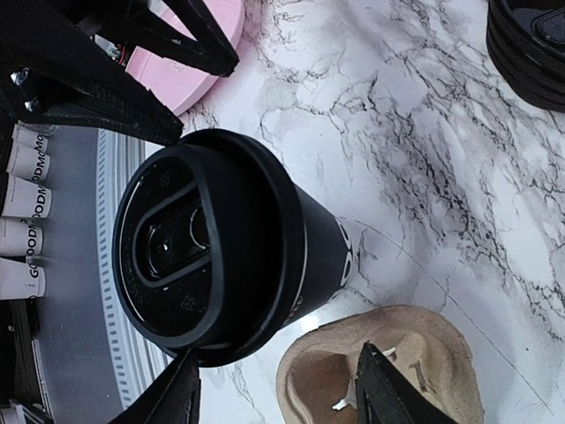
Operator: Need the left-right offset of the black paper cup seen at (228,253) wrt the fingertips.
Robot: left by 1.4 centimetres
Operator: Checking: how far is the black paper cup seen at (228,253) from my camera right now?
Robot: 8.0 centimetres
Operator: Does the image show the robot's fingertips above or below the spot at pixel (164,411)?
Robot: above
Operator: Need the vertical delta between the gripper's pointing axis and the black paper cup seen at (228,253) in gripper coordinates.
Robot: up by 4.2 centimetres
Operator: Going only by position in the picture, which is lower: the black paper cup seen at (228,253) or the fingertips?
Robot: the fingertips
